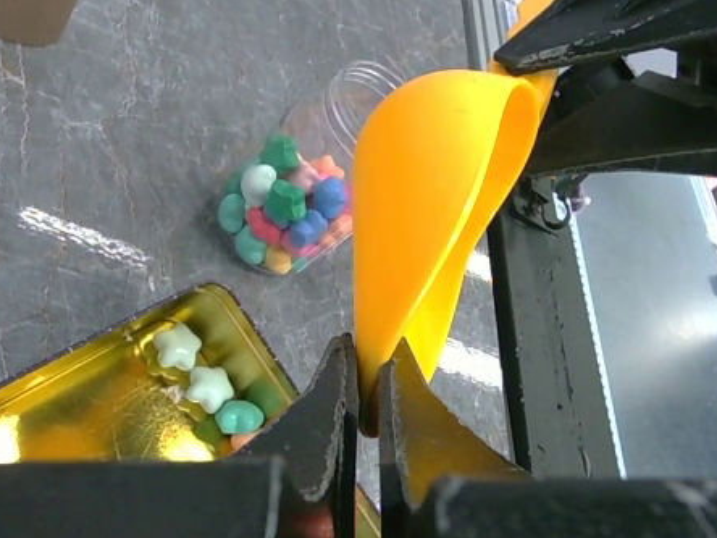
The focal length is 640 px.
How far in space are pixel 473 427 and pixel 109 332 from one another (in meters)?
0.274

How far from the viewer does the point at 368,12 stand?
608 mm

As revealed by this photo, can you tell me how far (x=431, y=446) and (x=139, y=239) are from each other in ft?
0.970

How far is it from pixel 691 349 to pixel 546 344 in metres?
0.303

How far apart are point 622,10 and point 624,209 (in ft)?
2.109

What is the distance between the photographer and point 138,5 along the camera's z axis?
0.423 meters

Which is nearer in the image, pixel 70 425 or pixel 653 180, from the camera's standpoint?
pixel 70 425

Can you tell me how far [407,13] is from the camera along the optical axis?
0.657 metres

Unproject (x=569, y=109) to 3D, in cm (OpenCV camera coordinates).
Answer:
(8.9, -6.7, 26.3)

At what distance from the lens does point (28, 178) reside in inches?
12.72

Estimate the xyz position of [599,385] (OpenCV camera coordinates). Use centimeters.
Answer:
(22.1, 10.6, 56.9)

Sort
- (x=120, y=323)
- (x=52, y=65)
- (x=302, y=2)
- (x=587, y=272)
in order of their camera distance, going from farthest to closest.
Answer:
(x=587, y=272)
(x=302, y=2)
(x=52, y=65)
(x=120, y=323)

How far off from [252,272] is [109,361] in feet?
0.354

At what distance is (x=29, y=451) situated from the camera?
0.266 metres

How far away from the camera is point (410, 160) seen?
0.479ft

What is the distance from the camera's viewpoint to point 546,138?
24.6cm

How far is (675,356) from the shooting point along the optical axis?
0.702 metres

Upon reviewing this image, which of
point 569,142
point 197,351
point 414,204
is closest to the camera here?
point 414,204

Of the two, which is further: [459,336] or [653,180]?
[653,180]

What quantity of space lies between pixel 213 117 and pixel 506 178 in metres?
0.274

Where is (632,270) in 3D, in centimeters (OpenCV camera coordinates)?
(31.9, 0.2, 72.5)

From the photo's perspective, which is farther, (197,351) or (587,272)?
(587,272)

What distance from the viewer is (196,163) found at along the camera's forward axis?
0.395m
